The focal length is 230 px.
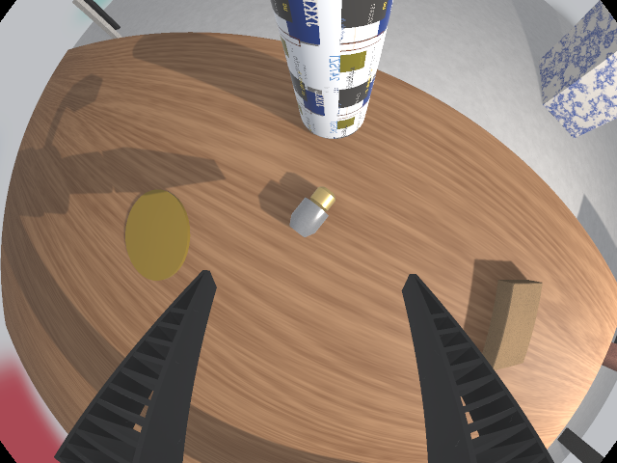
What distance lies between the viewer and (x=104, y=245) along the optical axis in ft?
0.636

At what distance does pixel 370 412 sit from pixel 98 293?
0.326m

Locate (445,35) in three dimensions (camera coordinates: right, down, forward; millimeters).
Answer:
(818, -1168, 851)

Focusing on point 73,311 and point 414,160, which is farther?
point 73,311

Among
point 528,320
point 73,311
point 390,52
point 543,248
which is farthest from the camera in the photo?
point 390,52

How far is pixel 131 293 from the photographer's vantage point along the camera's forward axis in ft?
0.615

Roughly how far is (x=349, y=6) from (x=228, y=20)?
64.77 inches

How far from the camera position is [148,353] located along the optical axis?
0.061 meters

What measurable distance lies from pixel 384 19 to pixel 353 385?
0.787 feet

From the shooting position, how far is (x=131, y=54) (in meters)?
0.209

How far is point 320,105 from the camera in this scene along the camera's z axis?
4.91 inches

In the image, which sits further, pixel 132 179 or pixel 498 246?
pixel 132 179

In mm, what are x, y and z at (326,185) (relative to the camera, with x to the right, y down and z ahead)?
(14, -35, 174)

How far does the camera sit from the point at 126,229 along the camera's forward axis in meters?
0.186

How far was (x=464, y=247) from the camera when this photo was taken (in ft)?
0.530

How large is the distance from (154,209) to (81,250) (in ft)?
0.529

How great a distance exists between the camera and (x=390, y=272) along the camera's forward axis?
0.547 ft
